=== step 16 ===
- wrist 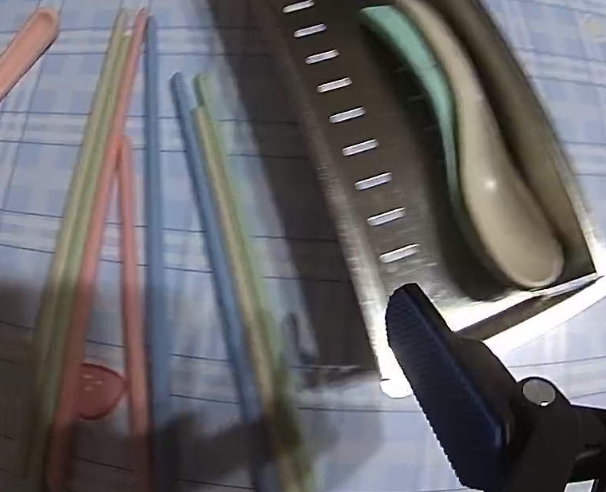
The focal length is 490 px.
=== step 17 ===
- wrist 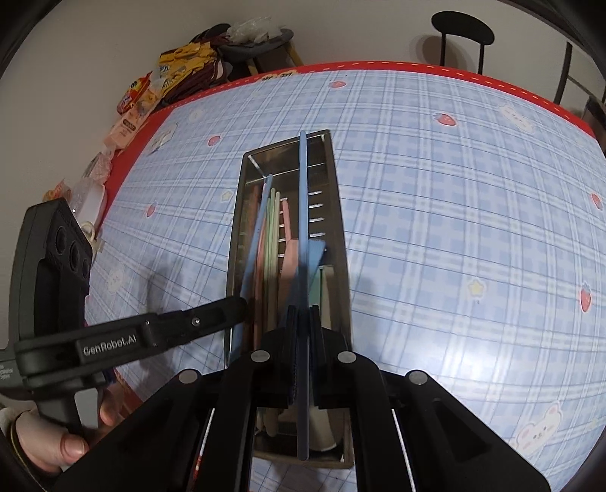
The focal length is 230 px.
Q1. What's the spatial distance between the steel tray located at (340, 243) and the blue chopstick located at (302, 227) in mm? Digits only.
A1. 29

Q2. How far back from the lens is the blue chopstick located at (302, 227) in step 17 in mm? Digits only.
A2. 155

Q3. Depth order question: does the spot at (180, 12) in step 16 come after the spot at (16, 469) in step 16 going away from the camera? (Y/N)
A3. Y

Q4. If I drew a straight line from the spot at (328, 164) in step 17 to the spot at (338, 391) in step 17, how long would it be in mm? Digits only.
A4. 174

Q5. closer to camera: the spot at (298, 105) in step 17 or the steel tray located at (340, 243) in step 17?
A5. steel tray located at (340, 243) in step 17

